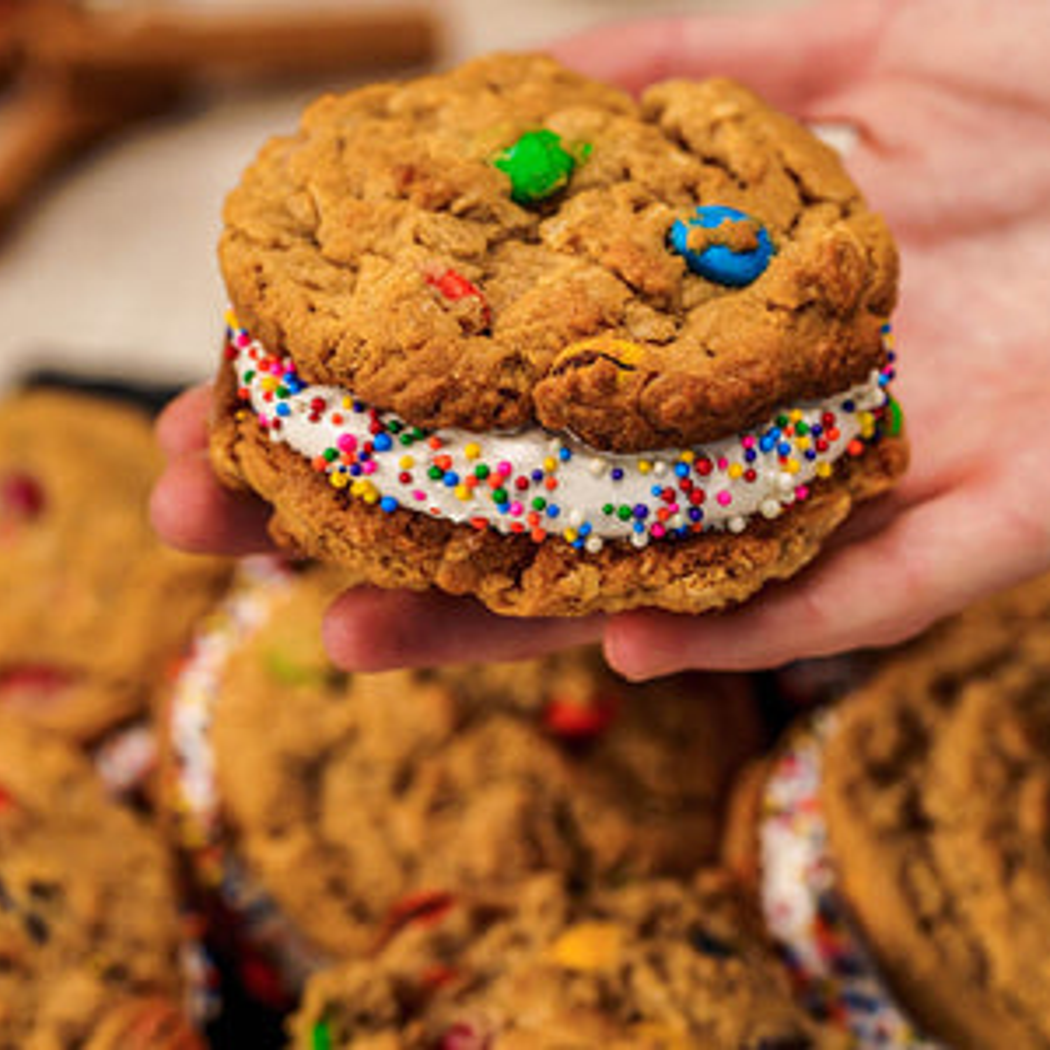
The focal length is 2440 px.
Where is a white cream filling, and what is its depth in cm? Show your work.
Pixel: (558, 460)
Endpoints: (271, 439), (894, 425)
Apparent size = √((894 - 271)² + (439 - 425)²) = 623 px
Physical size ≈ 7.6 cm
Distance = focal length · physical size / apparent size = 2440 · 7.6 / 623 = 29.8 cm
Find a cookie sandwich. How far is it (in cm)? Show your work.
Pixel: (554, 337)
Endpoints: (232, 316), (890, 365)
Apparent size = √((890 - 232)² + (365 - 316)²) = 660 px
Physical size ≈ 8.2 cm
Distance = focal length · physical size / apparent size = 2440 · 8.2 / 660 = 30.3 cm
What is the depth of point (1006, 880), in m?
0.37
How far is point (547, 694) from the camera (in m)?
0.39
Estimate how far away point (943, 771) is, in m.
0.38
